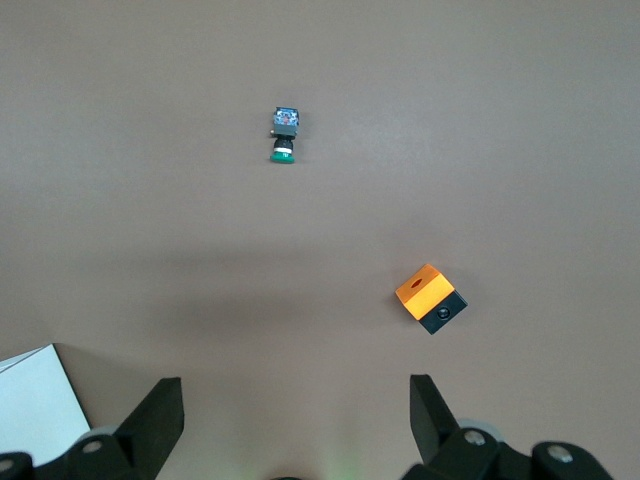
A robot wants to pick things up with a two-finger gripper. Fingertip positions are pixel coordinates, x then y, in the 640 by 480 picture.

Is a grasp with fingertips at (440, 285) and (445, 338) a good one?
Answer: No

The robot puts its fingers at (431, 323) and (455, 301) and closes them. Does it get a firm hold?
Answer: No

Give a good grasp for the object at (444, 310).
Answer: [[408, 318], [453, 279]]

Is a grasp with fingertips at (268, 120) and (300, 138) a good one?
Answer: Yes

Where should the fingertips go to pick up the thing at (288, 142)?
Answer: [[266, 133], [303, 138]]

